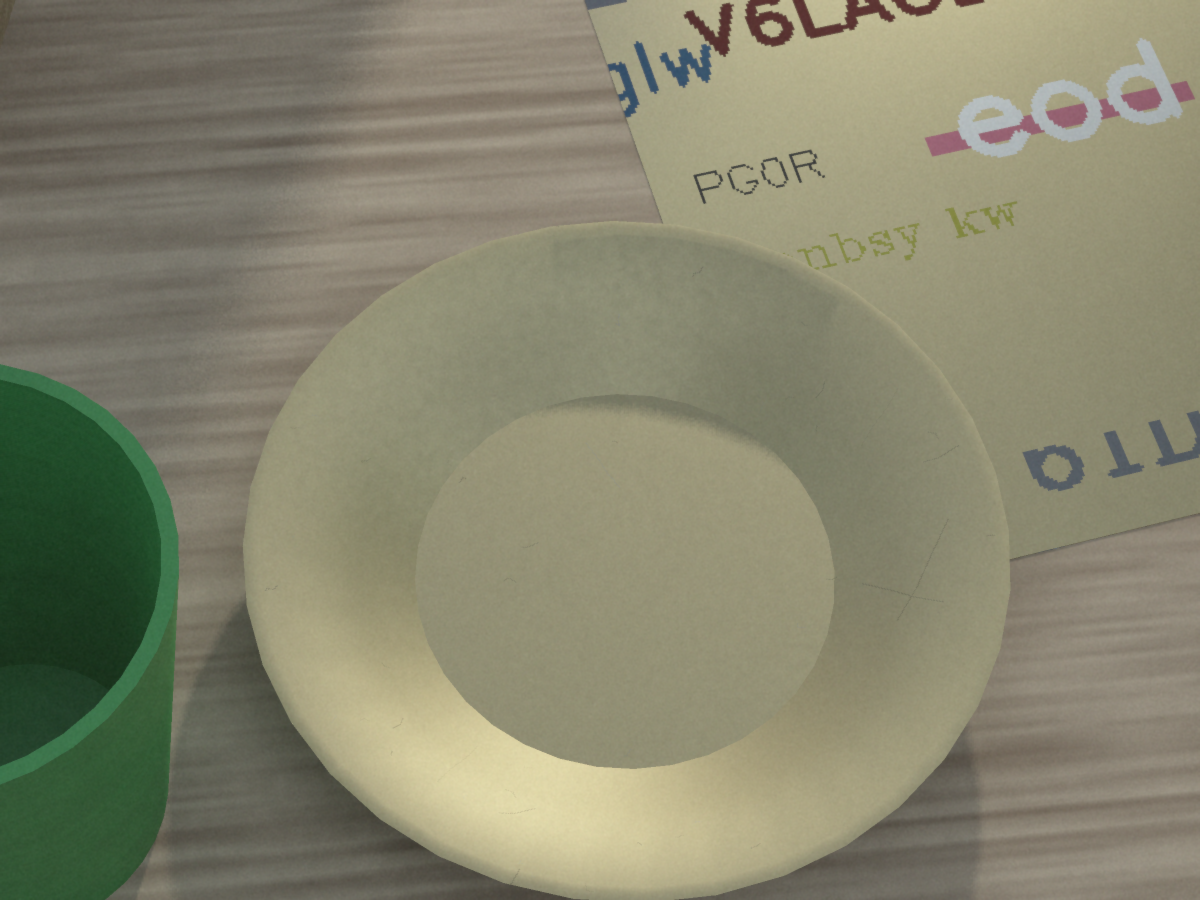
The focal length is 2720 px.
The depth of the plate at (x=626, y=561) is 567 mm.
Measured point to point, the spot at pixel (x=32, y=633) and the plate at (x=626, y=561) are 122 mm apart.
From where the picture was taken, the spot at pixel (x=302, y=550) is about 553 mm away.
Measured in 3D, the distance from the spot at pixel (x=316, y=555) to the spot at pixel (x=380, y=441) is 31 mm.
A string stretched from the spot at pixel (x=302, y=550) to the spot at pixel (x=466, y=650) would measure 39 mm.
